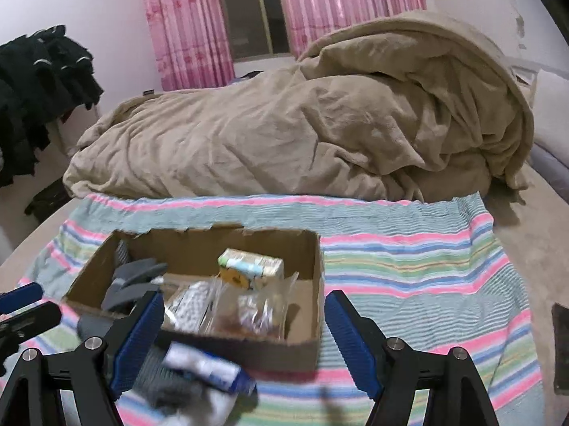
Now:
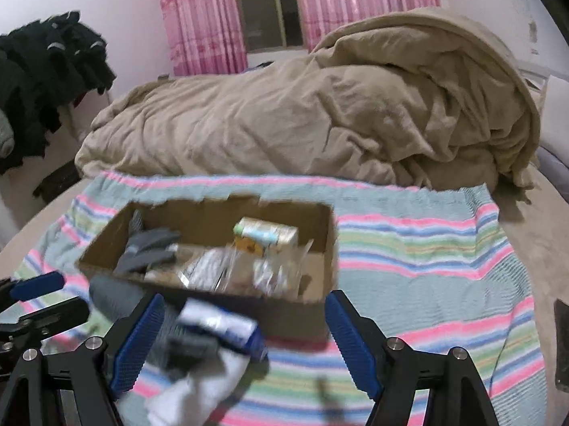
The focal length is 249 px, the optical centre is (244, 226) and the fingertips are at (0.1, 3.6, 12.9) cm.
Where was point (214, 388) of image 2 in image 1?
[204, 424]
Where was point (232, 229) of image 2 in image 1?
[217, 260]
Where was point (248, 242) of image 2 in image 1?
[233, 273]
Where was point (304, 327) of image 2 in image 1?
[291, 362]
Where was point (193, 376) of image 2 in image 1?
[183, 413]
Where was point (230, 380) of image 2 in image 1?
[219, 418]
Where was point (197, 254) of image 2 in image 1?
[183, 286]
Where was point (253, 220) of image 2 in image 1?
[238, 251]
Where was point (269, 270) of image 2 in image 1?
[253, 305]
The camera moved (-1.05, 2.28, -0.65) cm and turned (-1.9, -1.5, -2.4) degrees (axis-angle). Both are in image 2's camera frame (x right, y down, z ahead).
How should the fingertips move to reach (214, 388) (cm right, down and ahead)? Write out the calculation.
In image 1: (204, 424)
Lens distortion: too large to triangulate
Estimated depth ≈ 14.4 cm
Right of the camera ≈ -2.1 cm
Down from the camera ≈ 11.2 cm
Offset = (right, down, depth) - fingertips = (-2.1, 11.2, 14.4) - (0.1, 3.6, 12.9) = (-2.2, 7.6, 1.5) cm
Between the fingers? no
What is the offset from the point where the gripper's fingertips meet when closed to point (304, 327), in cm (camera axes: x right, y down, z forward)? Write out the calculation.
In image 1: (291, 362)
Lens distortion: too large to triangulate
Estimated depth ≈ 17.6 cm
Right of the camera ≈ 4.7 cm
Down from the camera ≈ 7.8 cm
Offset = (right, down, depth) - fingertips = (4.7, 7.8, 17.6) - (0.1, 3.6, 12.9) = (4.6, 4.2, 4.7) cm
Between the fingers? no
